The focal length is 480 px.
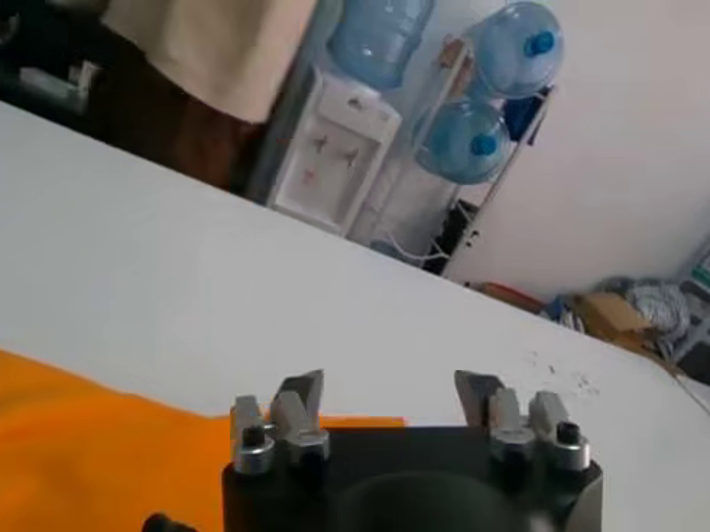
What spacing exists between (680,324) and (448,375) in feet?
7.72

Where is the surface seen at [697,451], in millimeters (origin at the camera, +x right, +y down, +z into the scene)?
(439, 238, 583)

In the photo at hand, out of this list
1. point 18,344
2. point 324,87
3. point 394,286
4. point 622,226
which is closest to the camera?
point 18,344

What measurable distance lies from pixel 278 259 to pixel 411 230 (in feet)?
5.34

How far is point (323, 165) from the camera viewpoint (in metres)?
1.55

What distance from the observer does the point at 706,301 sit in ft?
7.52

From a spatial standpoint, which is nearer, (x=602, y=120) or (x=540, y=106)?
(x=540, y=106)

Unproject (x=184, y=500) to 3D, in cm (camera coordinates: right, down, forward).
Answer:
(-8.7, 12.0, 24.4)

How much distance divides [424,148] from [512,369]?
1.19 meters

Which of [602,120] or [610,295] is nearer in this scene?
[602,120]

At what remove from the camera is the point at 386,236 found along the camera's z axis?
2031 mm

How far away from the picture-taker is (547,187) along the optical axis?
2.07m

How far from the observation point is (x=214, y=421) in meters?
0.29

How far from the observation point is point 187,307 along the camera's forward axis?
1.256ft

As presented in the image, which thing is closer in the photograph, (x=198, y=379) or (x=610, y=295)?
(x=198, y=379)

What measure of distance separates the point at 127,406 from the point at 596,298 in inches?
93.48

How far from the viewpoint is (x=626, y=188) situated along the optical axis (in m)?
2.11

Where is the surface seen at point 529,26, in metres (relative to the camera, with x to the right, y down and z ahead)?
(0.514, -0.702, 1.373)

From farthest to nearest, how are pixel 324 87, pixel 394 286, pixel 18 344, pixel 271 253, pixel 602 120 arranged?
pixel 602 120
pixel 324 87
pixel 394 286
pixel 271 253
pixel 18 344

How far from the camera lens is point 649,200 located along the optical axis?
2.16 m

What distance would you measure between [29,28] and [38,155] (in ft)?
4.84

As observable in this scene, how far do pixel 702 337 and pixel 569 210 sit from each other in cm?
93.6

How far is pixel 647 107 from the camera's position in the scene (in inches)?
76.08
